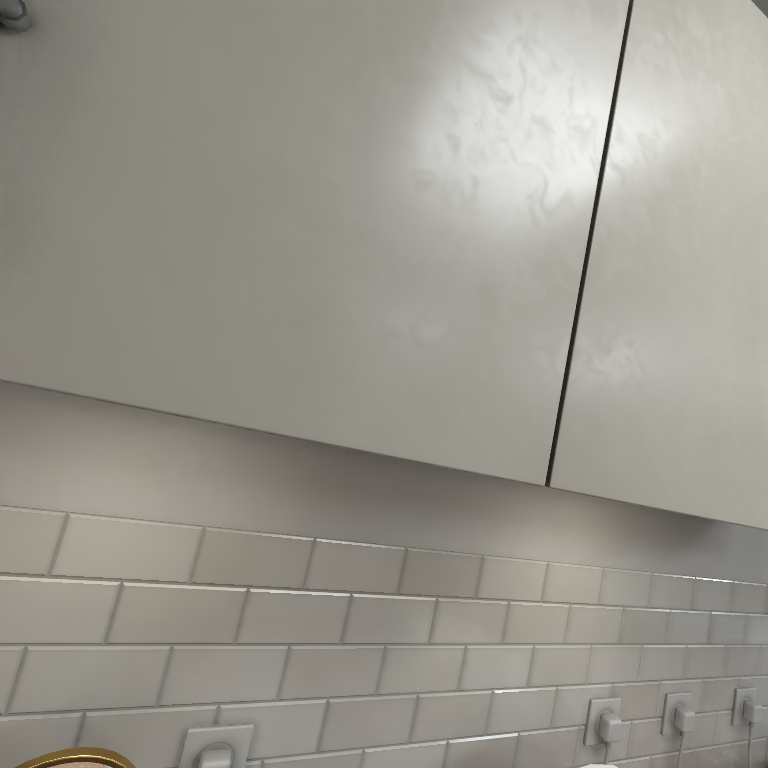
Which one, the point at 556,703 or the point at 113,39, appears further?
the point at 556,703

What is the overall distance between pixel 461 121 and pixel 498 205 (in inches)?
2.71

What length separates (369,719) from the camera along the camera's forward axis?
1.822 feet

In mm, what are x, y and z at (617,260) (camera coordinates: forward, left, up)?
(344, -219, 116)

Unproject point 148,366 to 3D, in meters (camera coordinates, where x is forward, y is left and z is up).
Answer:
(0.206, 0.133, 0.010)

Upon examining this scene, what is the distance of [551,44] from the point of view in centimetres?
31.9

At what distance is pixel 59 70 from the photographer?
0.638 ft

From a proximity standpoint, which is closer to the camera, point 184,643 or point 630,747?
point 184,643

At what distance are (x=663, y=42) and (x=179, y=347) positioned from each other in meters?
0.55

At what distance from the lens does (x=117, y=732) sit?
0.44m

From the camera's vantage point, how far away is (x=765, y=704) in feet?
3.05

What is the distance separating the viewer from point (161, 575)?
0.46 meters

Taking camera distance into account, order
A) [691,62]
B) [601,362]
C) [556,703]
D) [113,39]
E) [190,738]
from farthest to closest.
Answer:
[556,703] → [190,738] → [691,62] → [601,362] → [113,39]

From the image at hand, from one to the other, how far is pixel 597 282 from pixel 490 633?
1.994 feet

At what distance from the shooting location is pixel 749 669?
0.91 m

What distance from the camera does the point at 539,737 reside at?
67.0 cm

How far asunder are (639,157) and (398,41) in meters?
0.26

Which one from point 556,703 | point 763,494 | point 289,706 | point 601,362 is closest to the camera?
point 601,362

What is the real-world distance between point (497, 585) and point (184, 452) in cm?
55.6

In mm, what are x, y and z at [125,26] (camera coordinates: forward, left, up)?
(206, 145, 201)

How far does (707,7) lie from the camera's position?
0.40m

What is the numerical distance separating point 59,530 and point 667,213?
752 millimetres
